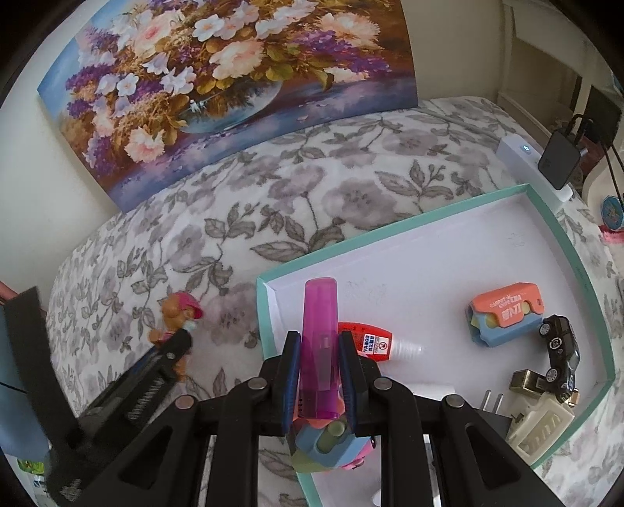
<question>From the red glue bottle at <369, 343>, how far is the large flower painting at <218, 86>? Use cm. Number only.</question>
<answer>36.4</answer>
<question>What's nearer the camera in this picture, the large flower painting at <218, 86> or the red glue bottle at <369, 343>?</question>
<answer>red glue bottle</answer>
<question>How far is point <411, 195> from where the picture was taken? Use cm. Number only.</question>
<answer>22.2</answer>
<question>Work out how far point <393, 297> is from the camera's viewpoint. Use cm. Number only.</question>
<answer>18.4</answer>
